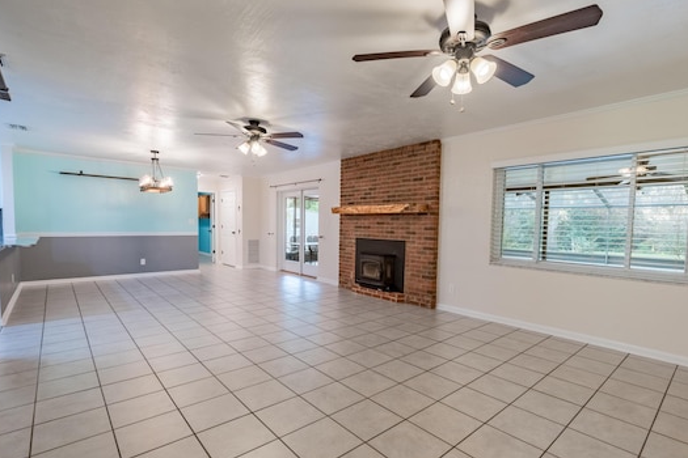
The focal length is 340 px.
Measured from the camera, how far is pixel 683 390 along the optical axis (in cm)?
248

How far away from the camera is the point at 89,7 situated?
6.93 ft

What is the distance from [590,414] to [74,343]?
14.9 feet

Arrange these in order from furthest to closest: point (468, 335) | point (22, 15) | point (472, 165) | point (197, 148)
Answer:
point (197, 148), point (472, 165), point (468, 335), point (22, 15)

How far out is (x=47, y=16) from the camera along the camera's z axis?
2.22m

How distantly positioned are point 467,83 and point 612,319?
299 centimetres

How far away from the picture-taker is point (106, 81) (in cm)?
318

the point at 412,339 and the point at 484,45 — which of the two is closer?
the point at 484,45

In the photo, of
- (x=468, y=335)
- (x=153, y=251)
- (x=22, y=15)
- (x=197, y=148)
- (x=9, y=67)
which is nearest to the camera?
(x=22, y=15)

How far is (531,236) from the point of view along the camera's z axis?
410 cm

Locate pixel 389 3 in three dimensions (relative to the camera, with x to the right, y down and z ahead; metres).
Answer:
(0.26, -1.24, 1.94)

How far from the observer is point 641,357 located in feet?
10.1

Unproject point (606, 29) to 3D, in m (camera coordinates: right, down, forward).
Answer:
(1.62, -1.22, 2.11)

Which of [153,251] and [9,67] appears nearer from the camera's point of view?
[9,67]

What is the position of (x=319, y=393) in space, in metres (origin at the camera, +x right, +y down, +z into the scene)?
(-0.18, 1.22, 2.45)

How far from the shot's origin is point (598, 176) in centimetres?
355

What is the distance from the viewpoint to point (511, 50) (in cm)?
239

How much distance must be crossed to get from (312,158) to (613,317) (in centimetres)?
519

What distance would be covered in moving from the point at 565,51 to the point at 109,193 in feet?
25.8

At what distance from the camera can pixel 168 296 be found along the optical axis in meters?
5.64

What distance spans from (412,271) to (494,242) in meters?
1.35

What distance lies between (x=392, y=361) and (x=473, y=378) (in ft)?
2.31
